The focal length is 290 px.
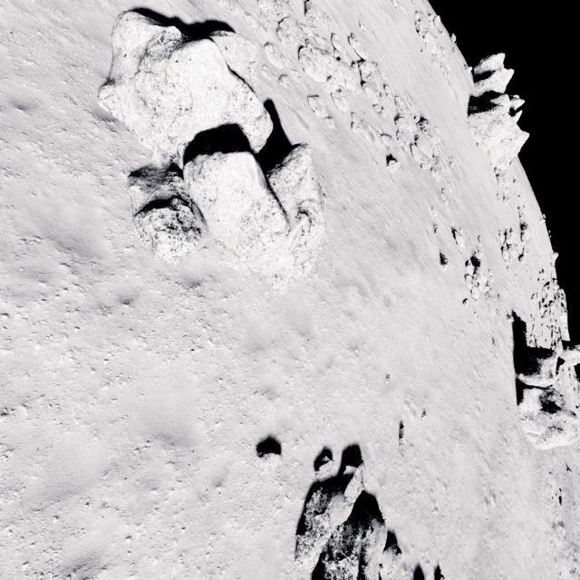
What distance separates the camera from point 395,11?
64.3 feet

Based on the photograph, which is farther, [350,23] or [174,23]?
[350,23]

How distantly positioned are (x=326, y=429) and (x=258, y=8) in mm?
15225

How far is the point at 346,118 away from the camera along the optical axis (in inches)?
516

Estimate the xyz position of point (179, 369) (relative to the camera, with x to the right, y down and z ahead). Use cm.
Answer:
(-230, 166, 606)

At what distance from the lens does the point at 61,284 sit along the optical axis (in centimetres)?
515

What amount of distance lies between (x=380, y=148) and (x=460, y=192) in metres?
9.20

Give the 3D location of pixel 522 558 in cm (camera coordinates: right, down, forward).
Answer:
(1160, 1341, 1447)

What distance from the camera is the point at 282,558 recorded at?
6.49 meters

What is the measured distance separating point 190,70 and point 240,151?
2.03 metres

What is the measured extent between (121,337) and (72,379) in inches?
38.9

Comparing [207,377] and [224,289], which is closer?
[207,377]

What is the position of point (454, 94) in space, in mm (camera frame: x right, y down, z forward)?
(13178, -15647, 23234)

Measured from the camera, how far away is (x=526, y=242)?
2989cm

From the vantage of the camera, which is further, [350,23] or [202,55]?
[350,23]

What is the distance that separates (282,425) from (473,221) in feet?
67.0

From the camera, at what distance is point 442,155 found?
62.9 ft

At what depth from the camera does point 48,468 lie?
4.46 meters

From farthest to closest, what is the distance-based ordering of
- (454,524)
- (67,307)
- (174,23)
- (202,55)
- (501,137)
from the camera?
(501,137), (454,524), (174,23), (202,55), (67,307)

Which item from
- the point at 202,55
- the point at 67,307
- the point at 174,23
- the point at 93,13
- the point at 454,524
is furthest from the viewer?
the point at 454,524

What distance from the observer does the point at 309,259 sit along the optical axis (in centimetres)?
834

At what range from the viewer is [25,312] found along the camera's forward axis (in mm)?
4750

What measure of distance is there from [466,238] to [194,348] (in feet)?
63.1
